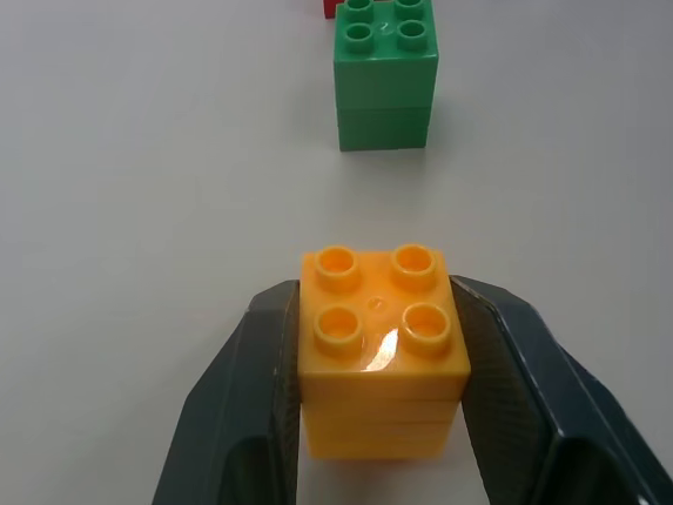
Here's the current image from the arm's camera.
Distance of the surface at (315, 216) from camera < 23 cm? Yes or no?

Yes

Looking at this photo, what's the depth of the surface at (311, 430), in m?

The depth is 0.094 m.

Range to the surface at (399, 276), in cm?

It's about 9.1 cm away.

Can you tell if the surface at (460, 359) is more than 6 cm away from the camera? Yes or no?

Yes

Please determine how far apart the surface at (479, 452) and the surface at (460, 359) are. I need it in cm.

Best guess: 1.6 cm.

